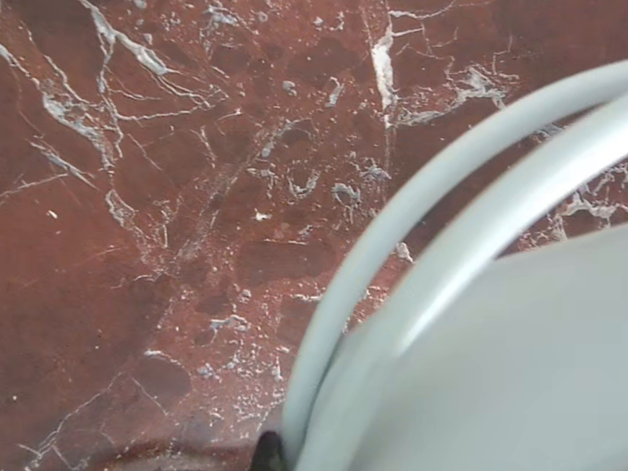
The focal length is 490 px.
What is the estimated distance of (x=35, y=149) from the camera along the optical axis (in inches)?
8.92

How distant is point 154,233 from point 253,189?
0.177 ft

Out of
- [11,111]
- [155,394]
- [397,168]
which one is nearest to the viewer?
[11,111]

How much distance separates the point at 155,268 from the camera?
245 mm

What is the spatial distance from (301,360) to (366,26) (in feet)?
0.738

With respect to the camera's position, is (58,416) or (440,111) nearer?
(58,416)

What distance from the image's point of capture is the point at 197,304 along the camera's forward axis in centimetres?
25.2

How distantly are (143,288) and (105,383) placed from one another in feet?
0.149

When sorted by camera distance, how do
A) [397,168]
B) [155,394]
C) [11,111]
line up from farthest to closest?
[397,168] > [155,394] > [11,111]

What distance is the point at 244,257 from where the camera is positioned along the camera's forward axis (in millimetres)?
256

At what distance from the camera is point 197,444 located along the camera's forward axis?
257mm

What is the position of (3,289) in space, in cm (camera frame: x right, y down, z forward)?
(-14.6, 2.3, 22.8)

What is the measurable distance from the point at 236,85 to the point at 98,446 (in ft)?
0.591

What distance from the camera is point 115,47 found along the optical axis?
0.232 metres

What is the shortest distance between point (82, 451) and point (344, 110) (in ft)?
0.678

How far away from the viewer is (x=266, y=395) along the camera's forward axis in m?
0.264

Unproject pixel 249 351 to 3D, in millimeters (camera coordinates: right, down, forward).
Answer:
(-34, 55, 260)

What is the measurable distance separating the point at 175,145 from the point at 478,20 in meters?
0.190

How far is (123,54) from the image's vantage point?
0.766 feet

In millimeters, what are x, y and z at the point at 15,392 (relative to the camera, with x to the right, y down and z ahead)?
(-140, 68, 233)

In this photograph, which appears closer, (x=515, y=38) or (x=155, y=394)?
(x=155, y=394)

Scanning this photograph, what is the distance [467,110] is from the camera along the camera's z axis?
0.284m

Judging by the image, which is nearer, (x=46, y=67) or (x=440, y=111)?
(x=46, y=67)
